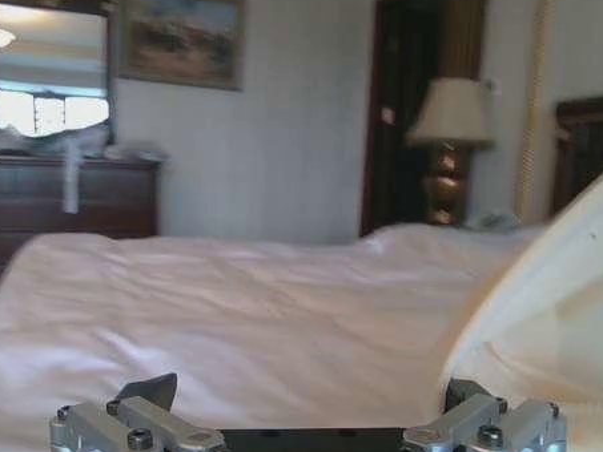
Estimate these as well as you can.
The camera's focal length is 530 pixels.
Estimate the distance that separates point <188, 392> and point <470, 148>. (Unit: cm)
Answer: about 254.0 centimetres
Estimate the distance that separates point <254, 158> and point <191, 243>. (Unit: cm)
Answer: about 222.2 centimetres
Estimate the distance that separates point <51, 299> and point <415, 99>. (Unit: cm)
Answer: about 334.4 centimetres
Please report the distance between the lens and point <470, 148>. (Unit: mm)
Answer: about 2781 millimetres
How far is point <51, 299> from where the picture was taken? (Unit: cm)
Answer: about 78.5 centimetres
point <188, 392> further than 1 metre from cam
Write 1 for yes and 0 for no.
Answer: 0
